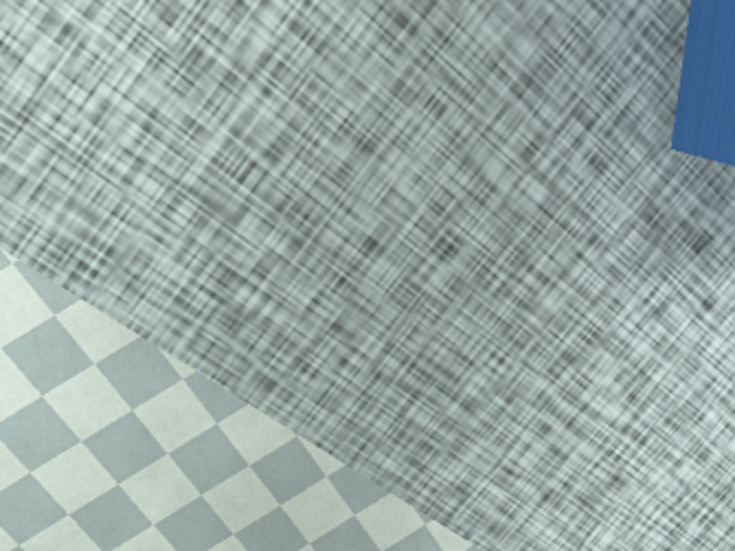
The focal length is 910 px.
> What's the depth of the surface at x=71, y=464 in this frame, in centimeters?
25.3 centimeters
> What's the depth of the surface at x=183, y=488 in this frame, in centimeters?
26.0 centimeters
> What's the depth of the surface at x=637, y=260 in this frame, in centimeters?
26.2 centimeters
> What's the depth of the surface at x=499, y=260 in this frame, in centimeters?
25.6 centimeters
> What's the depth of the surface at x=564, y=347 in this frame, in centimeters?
26.6 centimeters
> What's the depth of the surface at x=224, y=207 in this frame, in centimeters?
24.2 centimeters
